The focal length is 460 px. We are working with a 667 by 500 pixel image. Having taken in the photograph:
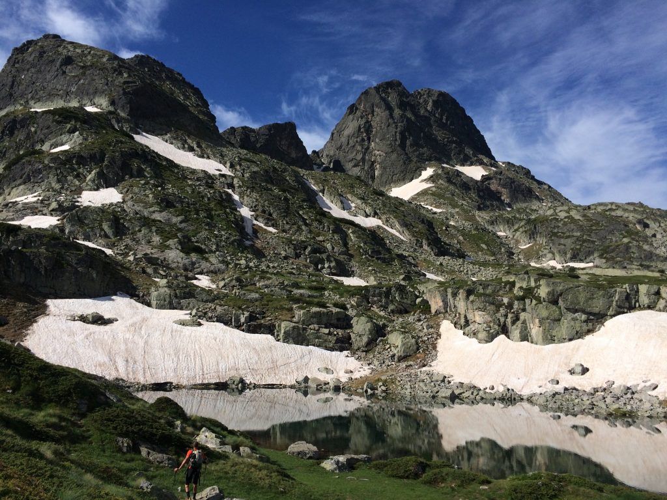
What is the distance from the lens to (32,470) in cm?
1226

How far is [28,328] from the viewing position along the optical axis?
63.4 meters

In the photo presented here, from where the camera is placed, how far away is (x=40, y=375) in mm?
22375

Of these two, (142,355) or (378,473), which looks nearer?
(378,473)

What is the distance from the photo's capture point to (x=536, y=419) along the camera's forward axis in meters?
47.3

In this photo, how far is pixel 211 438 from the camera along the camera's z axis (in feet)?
87.8

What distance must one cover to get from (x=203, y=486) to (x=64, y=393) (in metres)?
8.70

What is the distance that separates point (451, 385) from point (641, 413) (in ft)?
72.5

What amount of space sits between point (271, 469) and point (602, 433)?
110ft

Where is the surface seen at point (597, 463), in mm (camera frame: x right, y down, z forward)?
(18467, 14915, 31984)

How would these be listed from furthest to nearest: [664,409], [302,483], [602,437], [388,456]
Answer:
[664,409] → [602,437] → [388,456] → [302,483]

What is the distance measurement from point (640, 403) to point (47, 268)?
85.8 metres

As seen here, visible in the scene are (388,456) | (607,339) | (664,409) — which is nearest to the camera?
(388,456)

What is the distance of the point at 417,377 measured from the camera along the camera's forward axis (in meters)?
66.4

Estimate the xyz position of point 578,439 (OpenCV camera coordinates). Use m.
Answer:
(21.02, 16.26, 39.31)

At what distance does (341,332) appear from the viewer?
79.2 m

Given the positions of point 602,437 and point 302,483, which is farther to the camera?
point 602,437

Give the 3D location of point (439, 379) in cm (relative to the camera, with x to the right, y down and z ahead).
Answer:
(1508, 1852, 6519)

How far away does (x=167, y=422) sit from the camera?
2714 centimetres

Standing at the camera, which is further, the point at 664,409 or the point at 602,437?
the point at 664,409

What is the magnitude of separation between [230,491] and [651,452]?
32.7 m

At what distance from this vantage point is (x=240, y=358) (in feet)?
227

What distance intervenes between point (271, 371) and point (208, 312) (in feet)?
54.9
